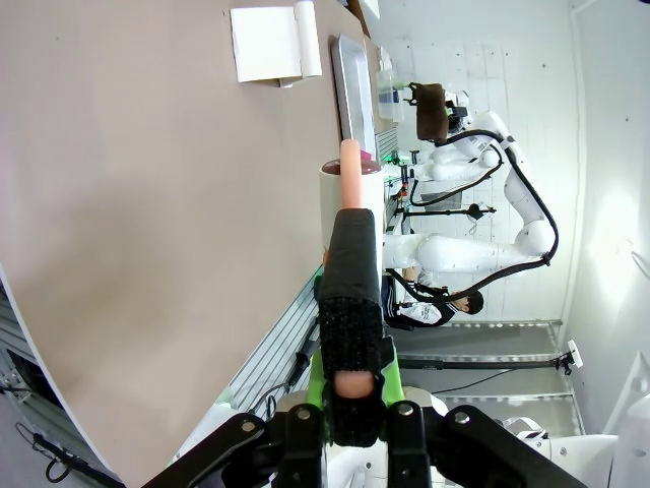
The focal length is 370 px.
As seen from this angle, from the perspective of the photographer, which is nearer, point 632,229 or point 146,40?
point 146,40

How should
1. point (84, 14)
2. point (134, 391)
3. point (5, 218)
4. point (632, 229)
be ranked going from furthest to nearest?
point (632, 229) → point (134, 391) → point (84, 14) → point (5, 218)

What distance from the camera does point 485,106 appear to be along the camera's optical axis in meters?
3.32

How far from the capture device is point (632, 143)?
2.04 metres

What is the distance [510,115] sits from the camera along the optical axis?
325.9 cm

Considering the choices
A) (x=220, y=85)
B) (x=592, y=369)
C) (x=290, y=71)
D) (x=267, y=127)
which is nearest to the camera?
(x=220, y=85)

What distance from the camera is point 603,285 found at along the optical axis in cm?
268.9

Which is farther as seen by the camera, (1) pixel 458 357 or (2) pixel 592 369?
(1) pixel 458 357

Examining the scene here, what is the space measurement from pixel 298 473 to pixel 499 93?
12.972 feet

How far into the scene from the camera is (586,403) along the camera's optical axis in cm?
269.8

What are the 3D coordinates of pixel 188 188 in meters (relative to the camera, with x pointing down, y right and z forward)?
(-0.061, -0.136, 0.348)

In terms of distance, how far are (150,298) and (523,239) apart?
106.9cm

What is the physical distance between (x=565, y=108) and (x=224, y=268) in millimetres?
3933

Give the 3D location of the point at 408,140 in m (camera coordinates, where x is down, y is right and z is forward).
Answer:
(-1.079, 0.838, 3.502)

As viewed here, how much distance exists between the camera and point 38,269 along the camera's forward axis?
192 mm

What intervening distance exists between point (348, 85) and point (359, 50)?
0.529 ft

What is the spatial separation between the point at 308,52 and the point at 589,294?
378.4cm

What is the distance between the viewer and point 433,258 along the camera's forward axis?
1.06 meters

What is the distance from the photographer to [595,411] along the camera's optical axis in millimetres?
2466

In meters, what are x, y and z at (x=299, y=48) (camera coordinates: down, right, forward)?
(-0.264, -0.034, 0.436)

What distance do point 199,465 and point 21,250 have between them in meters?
0.19

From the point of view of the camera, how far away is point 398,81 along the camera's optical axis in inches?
85.05

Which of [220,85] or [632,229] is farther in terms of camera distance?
[632,229]
